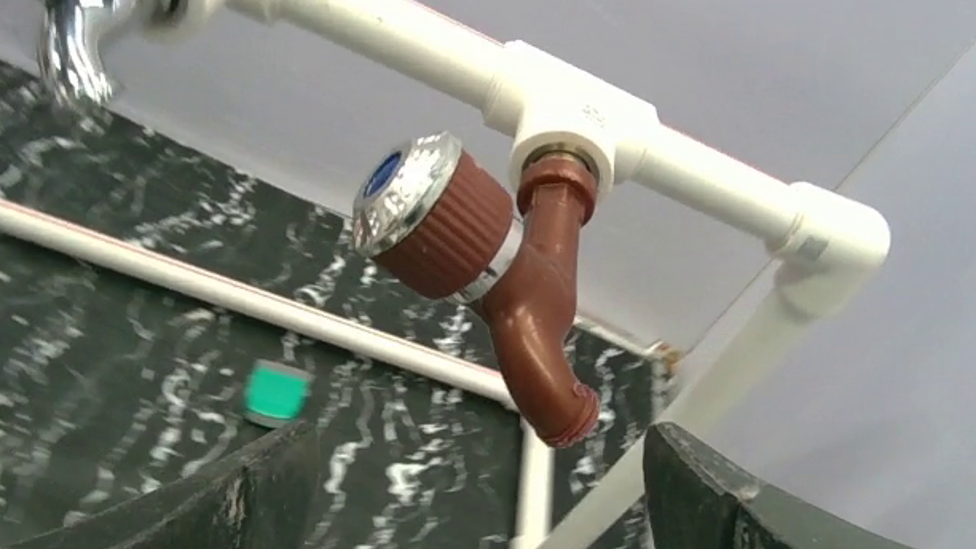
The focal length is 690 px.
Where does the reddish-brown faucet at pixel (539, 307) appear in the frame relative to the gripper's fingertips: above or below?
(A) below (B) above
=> B
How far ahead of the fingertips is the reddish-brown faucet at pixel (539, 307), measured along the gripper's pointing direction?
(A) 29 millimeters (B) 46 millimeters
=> B
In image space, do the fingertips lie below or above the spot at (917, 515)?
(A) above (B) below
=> A
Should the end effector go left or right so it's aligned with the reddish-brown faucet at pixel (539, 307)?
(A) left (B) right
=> B
